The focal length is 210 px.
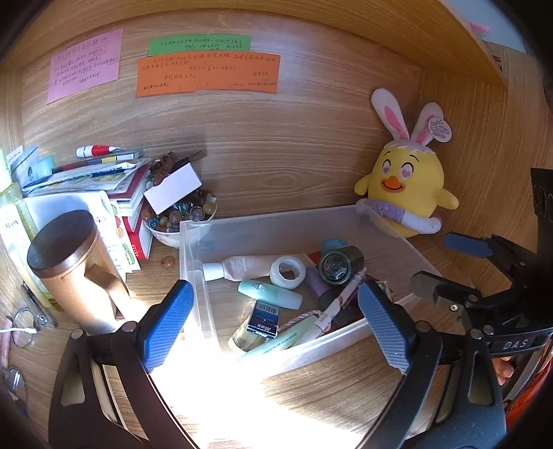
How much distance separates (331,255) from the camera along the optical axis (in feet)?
0.75

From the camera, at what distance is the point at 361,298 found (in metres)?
0.10

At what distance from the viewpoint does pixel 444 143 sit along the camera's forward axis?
11.78 inches

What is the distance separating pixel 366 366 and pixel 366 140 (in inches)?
14.99

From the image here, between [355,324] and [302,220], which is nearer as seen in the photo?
[355,324]

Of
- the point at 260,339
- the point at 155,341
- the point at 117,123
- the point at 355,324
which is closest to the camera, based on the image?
the point at 155,341

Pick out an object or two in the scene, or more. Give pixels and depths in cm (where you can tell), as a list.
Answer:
- dark box (264, 317): 19.1 cm
- clear bin (346, 340)

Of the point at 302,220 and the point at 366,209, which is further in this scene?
the point at 366,209

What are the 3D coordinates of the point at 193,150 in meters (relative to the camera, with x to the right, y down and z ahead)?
(-0.126, -0.110, 0.291)

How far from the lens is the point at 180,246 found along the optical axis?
0.602 feet

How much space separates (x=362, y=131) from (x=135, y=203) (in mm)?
393

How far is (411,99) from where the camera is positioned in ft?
1.09

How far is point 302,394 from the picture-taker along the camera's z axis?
0.15 meters

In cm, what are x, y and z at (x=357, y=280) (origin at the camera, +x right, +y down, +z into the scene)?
(8.8, 6.2, 21.5)

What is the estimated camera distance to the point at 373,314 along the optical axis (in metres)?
0.09

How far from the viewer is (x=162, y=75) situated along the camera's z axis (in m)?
0.21

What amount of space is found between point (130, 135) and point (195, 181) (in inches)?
5.46

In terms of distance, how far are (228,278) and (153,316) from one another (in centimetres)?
17.3
